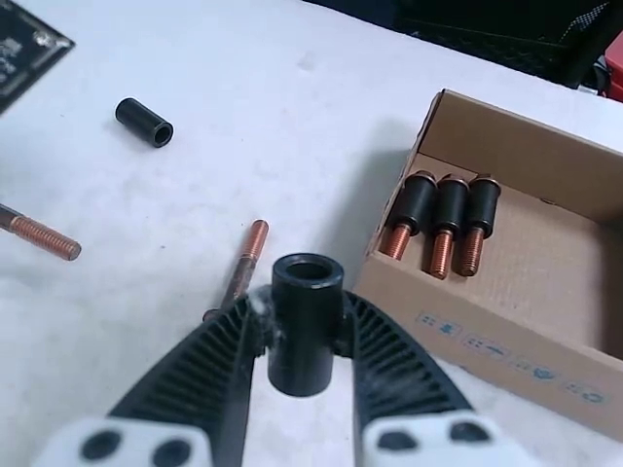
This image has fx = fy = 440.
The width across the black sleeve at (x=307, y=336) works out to 1.9 centimetres.
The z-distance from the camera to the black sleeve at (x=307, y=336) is 12.1 centimetres.
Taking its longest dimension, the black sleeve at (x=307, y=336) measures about 4.2 centimetres.
